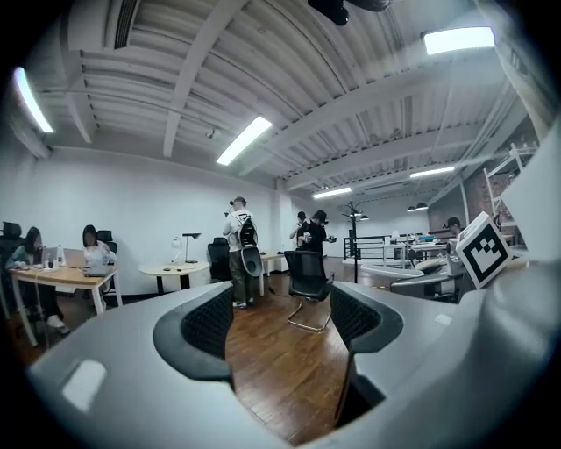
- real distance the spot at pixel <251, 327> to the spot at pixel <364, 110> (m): 2.96
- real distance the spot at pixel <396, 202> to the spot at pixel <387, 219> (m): 0.78
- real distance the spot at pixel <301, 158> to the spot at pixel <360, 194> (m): 3.37
